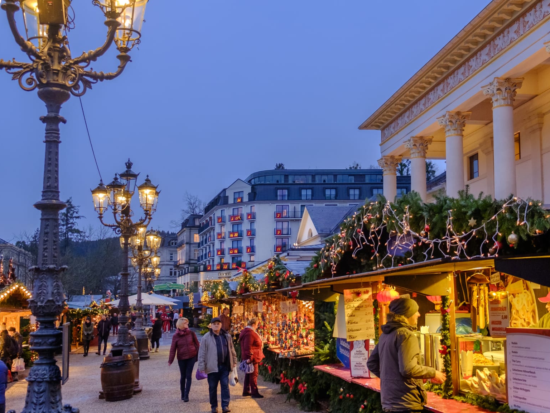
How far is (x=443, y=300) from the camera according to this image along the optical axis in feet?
28.0

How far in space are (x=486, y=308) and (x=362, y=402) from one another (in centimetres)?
243

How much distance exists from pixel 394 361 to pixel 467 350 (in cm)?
202

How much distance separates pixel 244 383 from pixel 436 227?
30.0ft

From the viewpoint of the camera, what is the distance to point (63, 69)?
7.37 metres

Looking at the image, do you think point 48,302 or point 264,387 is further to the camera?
point 264,387

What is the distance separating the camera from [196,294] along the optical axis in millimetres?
52791

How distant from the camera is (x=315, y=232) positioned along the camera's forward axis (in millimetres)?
37049

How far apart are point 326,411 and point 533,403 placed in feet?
21.6

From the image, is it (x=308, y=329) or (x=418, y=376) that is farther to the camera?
(x=308, y=329)

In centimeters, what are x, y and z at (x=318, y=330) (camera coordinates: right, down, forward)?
(86, 245, 1294)

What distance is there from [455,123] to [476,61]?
3.19m

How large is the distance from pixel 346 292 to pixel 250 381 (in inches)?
219

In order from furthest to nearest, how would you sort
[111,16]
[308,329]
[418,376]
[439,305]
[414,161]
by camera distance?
[414,161]
[308,329]
[439,305]
[111,16]
[418,376]

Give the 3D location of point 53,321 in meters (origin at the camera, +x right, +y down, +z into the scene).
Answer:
(-2.34, 1.21, 7.01)

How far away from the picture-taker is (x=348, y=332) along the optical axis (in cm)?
1025

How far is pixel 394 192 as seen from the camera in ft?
115

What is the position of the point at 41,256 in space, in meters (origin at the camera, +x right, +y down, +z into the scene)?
(-2.47, 0.53, 7.01)

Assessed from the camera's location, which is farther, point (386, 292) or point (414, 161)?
point (414, 161)

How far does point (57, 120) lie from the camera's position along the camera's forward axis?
7.35 m

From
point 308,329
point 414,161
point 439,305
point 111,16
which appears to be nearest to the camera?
point 111,16

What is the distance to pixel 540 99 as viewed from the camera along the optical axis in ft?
80.3

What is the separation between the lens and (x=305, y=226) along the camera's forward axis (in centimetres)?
4374
